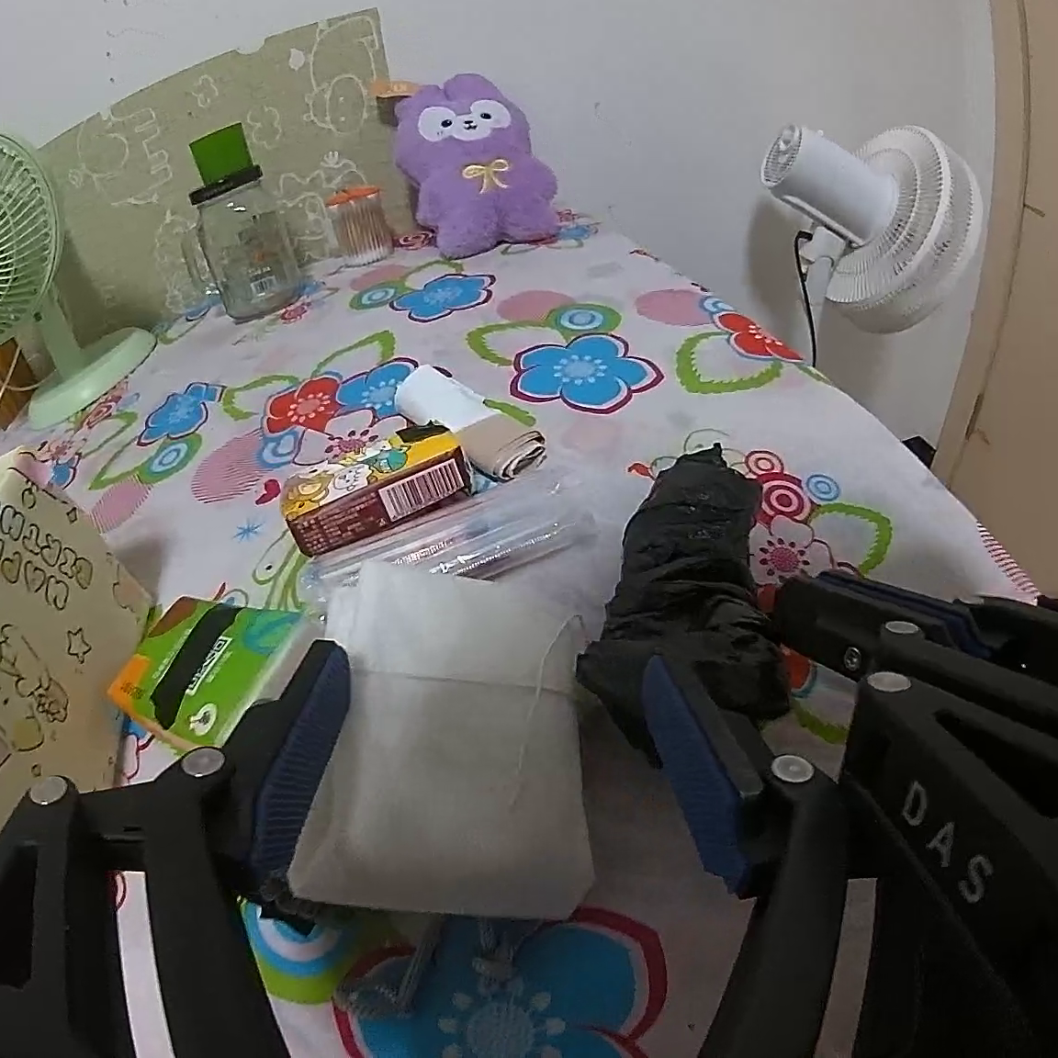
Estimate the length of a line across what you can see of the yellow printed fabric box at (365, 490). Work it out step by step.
Physical size ≈ 7.0 cm
Endpoints: (288, 523), (462, 451)
Size in pixels = √((462 − 288)² + (523 − 451)²) = 188 px
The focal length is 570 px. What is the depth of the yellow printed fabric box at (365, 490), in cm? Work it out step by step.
Depth = focal length × physical size ÷ size in pixels = 570 × 7.0 ÷ 188 = 21.2 cm
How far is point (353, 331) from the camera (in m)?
0.401
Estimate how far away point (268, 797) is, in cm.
7.1
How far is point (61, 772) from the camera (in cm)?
12.9
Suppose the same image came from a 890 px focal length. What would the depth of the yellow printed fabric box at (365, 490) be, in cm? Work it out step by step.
Depth = focal length × physical size ÷ size in pixels = 890 × 7.0 ÷ 188 = 33.1 cm
